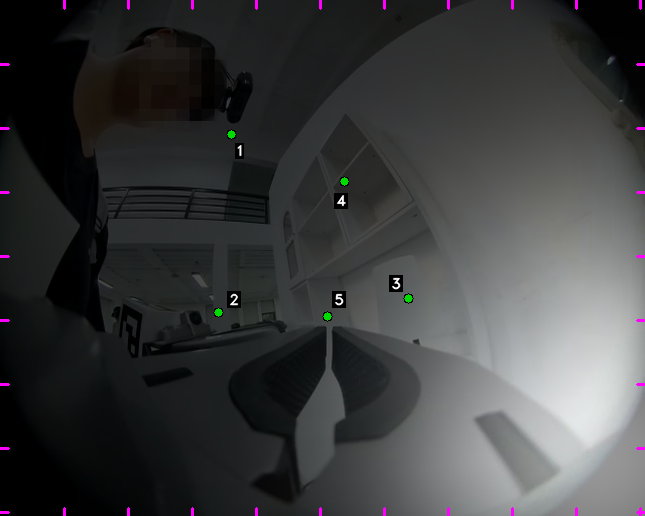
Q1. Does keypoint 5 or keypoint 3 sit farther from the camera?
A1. keypoint 5

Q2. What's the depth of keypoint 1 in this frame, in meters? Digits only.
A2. 3.00

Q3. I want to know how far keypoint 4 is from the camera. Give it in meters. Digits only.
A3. 0.62

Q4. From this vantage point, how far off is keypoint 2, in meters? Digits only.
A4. 1.64

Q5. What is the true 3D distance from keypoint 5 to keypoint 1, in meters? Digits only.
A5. 4.84

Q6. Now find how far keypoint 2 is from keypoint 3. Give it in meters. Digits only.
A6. 2.16

